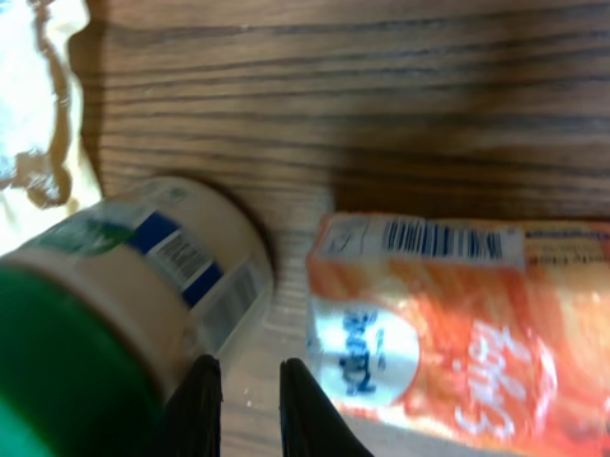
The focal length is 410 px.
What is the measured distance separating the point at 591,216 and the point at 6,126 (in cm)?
16.4

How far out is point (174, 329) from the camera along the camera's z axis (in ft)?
0.290

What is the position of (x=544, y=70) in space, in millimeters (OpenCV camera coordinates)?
(49, -33, 90)

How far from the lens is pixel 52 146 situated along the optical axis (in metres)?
0.129

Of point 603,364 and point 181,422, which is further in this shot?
point 603,364

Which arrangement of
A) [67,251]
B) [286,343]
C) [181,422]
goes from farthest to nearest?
1. [286,343]
2. [67,251]
3. [181,422]

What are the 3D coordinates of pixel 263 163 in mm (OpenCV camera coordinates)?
(-12, -19, 121)

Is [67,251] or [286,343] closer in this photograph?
[67,251]

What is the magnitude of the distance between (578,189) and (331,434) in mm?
79

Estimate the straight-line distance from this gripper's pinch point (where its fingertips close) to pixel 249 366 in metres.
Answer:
0.073

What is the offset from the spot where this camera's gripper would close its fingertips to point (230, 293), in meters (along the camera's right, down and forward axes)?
(-0.009, -0.017, 0.014)

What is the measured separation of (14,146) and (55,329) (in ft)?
0.284

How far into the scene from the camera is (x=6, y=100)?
11.7 cm

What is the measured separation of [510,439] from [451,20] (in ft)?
0.308

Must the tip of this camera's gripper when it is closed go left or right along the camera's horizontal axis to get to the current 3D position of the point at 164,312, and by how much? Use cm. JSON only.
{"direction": "left", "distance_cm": 2.0}

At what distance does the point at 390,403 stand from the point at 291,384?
0.039 m

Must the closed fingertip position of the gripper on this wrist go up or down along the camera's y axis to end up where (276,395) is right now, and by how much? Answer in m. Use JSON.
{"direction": "down", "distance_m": 0.033}

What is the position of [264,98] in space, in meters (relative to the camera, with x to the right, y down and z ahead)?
(-0.011, -0.036, 0.112)

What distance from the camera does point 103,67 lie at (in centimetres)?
12.4

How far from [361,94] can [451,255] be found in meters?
0.044

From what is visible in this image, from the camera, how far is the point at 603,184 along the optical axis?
0.097 metres

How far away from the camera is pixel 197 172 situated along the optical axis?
0.427ft

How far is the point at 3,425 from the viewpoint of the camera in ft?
0.206

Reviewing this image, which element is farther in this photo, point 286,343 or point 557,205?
point 286,343

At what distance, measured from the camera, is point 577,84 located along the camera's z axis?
3.54 inches

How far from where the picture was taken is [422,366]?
9.9cm

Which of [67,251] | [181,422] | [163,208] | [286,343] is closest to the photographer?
[181,422]
